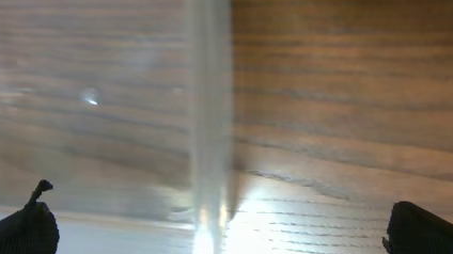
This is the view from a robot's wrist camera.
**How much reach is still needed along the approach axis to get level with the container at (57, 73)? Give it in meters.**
~0.131 m

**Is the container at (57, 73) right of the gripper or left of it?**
left

